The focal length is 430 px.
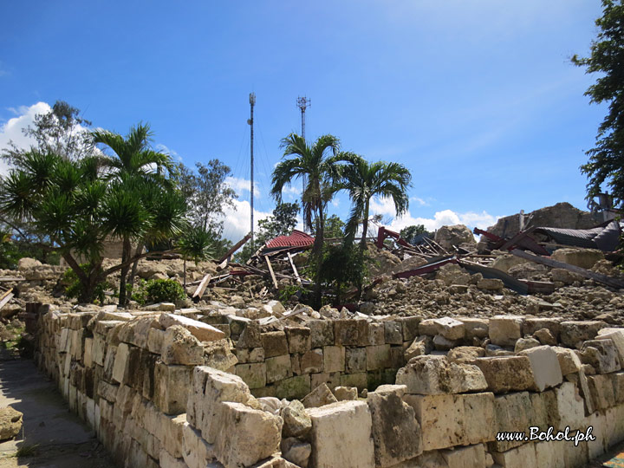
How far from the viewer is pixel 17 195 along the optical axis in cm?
1202

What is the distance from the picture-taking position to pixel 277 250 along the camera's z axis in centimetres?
2217

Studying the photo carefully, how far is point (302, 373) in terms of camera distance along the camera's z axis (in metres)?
6.70

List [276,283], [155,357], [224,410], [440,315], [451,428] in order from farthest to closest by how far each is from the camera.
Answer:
1. [276,283]
2. [440,315]
3. [155,357]
4. [451,428]
5. [224,410]

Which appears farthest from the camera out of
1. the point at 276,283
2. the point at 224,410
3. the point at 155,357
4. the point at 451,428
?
the point at 276,283

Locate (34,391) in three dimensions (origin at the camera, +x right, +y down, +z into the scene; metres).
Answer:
(-5.55, 3.15, 8.57)

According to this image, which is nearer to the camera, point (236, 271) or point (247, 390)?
point (247, 390)

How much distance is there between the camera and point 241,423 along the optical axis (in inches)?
110

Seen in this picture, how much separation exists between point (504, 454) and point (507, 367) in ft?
2.49

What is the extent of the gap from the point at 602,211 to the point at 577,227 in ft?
6.16

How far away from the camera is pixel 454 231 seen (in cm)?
2736

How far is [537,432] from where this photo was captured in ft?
13.5

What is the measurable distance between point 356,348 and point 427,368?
11.9 ft

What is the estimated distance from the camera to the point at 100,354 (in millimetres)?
6113

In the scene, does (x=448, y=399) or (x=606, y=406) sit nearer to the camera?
(x=448, y=399)

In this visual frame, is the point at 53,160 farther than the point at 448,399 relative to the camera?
Yes

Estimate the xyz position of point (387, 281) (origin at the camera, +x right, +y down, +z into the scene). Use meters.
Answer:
(2.86, 1.78, 16.14)

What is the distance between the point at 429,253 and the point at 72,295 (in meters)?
15.2

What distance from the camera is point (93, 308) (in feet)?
32.1

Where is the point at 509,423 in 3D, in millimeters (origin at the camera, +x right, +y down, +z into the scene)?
(1822, 1750, 3961)

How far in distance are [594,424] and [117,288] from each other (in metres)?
15.9

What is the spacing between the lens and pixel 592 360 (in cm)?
493

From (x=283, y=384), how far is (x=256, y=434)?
3860mm
